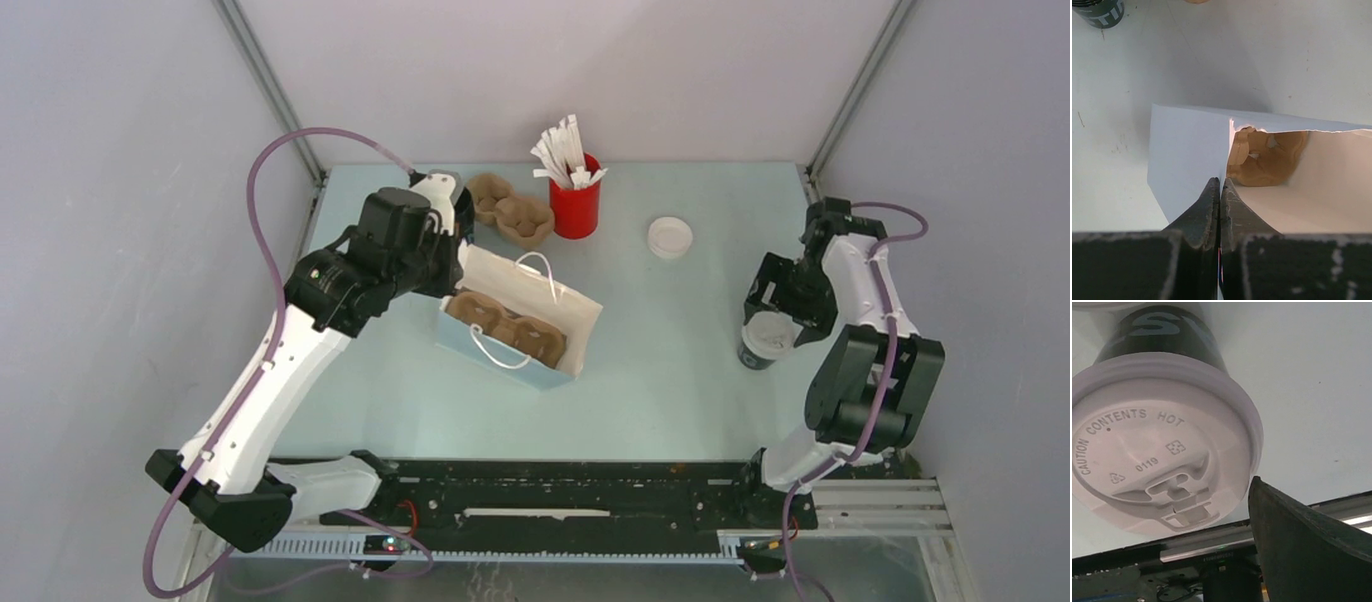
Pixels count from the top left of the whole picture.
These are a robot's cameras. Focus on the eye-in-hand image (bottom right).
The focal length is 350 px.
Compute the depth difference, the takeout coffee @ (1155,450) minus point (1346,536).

1.5 in

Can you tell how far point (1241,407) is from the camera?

5.2 in

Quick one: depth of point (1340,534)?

3.8 in

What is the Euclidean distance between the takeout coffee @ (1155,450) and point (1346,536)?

2.8 in

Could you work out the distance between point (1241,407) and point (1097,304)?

2.4 in

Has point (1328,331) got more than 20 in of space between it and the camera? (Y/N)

N

